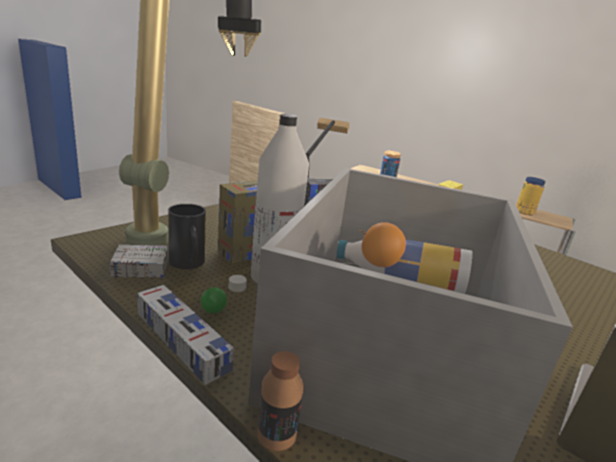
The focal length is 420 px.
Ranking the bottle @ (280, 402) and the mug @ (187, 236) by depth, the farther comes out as the mug.
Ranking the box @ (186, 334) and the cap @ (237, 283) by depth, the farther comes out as the cap.
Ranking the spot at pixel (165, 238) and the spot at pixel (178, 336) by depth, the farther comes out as the spot at pixel (165, 238).
